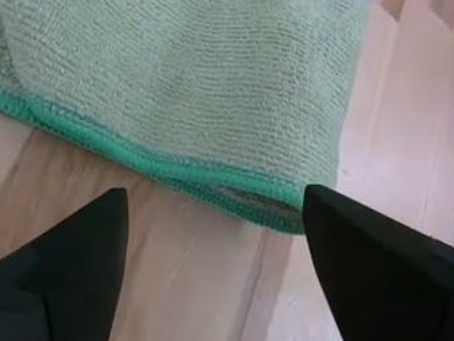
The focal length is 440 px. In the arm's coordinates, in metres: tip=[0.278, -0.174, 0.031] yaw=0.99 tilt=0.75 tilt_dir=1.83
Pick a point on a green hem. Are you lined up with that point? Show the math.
Green hem: pixel (183, 173)
Where the gripper would land if lowered straight down: (144, 206)
Error right in the picture ~ 0.004 m
Error up in the picture ~ 0.010 m
Picture right, in the arm's axes = (cos(yaw), sin(yaw)) = (cos(0.99), sin(0.99)) = (0.549, 0.836)
Picture up, in the arm's axes = (-sin(yaw), cos(yaw)) = (-0.836, 0.549)
Move = error right * picture right + error up * picture up = 0.004 * (0.549, 0.836) + 0.010 * (-0.836, 0.549) = (-0.006, 0.009) m
Target = tip + move = (0.278, -0.174) + (-0.006, 0.009) = (0.272, -0.165) m
Length of the move = sqrt((-0.006)**2 + 0.009**2) = 0.011 m
Lined up (within 0.02 m)? 0.011 < 0.02, so yes
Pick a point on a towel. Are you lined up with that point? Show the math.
Towel: pixel (138, 11)
Where the gripper would land if lowered straight down: (144, 206)
Error right in the picture ~ -0.008 m
Error up in the picture ~ 0.060 m
Picture right, in the arm's axes = (cos(yaw), sin(yaw)) = (cos(0.99), sin(0.99)) = (0.549, 0.836)
Picture up, in the arm's axes = (-sin(yaw), cos(yaw)) = (-0.836, 0.549)
Move = error right * picture right + error up * picture up = -0.008 * (0.549, 0.836) + 0.060 * (-0.836, 0.549) = (-0.055, 0.026) m
Target = tip + move = (0.278, -0.174) + (-0.055, 0.026) = (0.223, -0.148) m
Length of the move = sqrt((-0.055)**2 + 0.026**2) = 0.061 m
Lined up (within 0.02 m)? 0.061 >= 0.02, so no
